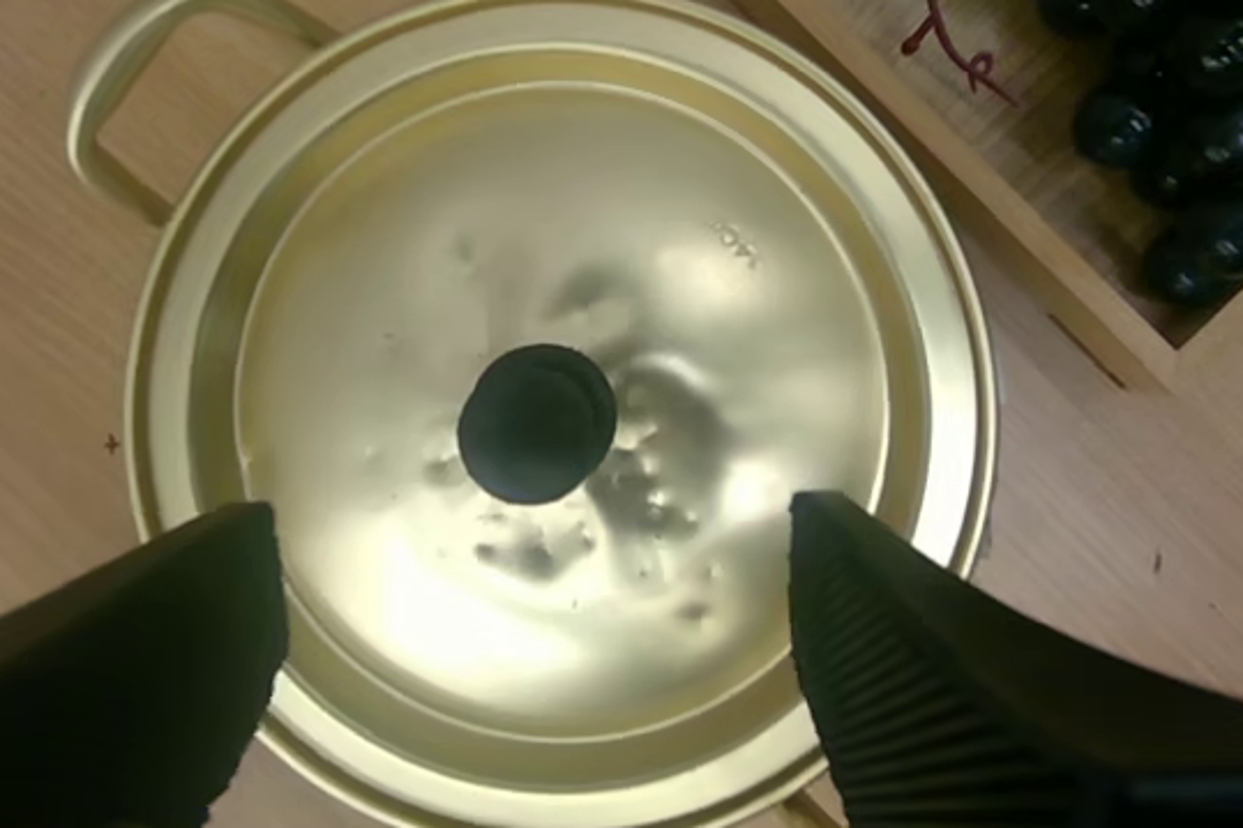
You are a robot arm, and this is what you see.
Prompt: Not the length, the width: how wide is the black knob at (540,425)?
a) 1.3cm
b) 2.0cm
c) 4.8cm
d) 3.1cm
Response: d) 3.1cm

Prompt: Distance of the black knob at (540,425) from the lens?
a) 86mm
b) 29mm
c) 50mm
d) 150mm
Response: d) 150mm

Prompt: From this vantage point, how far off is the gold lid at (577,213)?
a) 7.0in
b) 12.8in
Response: a) 7.0in

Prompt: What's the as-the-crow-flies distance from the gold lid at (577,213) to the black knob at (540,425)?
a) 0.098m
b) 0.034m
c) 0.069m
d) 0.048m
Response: d) 0.048m

